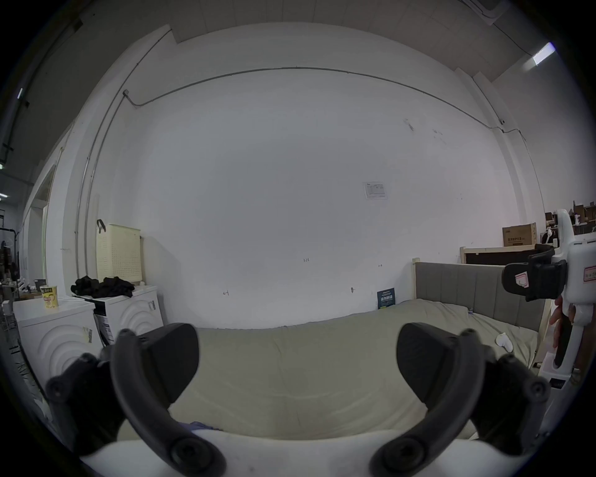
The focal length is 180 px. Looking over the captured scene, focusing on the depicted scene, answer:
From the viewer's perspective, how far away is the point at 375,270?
1348mm

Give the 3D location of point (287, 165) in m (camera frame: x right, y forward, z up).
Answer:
(-0.089, 1.357, 0.597)

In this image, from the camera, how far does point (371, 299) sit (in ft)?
4.350

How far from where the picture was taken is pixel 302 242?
132.0 centimetres

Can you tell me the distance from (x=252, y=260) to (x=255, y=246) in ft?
0.352

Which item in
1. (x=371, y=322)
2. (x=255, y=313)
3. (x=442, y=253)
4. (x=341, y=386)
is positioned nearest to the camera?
(x=341, y=386)

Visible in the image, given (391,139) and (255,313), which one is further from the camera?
(391,139)

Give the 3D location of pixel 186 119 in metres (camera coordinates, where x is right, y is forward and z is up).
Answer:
(-1.181, 1.326, 1.266)

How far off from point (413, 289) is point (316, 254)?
3.100 feet

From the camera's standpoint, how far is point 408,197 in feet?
4.683

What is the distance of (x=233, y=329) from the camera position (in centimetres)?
111.6

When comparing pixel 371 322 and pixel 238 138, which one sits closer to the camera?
pixel 371 322

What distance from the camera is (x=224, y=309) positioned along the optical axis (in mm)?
1232

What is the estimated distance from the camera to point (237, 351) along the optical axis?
2.671 feet

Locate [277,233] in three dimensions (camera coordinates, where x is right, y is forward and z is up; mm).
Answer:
(-154, 1311, 42)

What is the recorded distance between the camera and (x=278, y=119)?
139.0 centimetres

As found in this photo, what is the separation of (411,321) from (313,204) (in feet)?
3.557

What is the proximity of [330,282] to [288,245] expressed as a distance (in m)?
0.429

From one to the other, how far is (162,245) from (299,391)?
1481 mm

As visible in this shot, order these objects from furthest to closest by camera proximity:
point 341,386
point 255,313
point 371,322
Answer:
1. point 255,313
2. point 371,322
3. point 341,386

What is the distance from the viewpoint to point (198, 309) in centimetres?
121.5

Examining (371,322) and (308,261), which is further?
(308,261)

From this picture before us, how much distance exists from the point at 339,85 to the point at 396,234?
5.883ft
